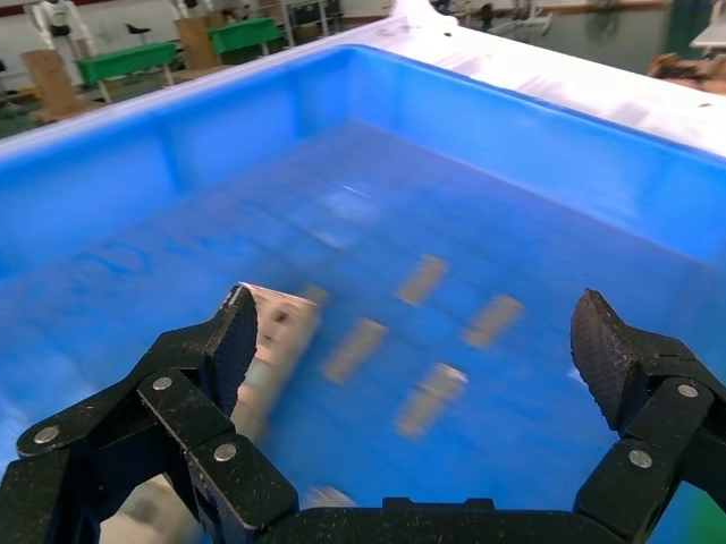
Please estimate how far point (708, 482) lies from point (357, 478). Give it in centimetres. 14.4
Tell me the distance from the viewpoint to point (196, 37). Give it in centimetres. 373.8
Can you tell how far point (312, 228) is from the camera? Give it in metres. 0.350
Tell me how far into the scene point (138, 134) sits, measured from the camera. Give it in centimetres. 34.1
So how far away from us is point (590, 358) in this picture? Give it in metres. 0.142
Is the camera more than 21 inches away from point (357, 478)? no
